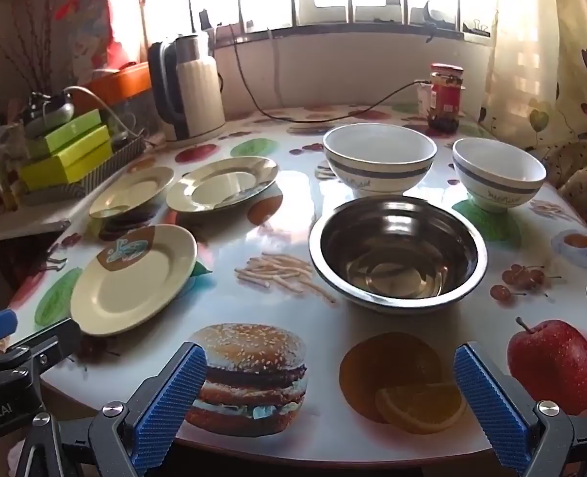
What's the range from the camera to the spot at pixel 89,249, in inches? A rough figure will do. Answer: ~13 inches
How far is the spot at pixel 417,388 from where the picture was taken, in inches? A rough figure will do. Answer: ~6 inches
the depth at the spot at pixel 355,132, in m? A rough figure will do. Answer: ~0.31 meters
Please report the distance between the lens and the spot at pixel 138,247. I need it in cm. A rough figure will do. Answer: ~30 centimeters
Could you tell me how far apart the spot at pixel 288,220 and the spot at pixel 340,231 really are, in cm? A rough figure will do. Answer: ~9 centimeters
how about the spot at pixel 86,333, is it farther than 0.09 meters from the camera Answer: yes
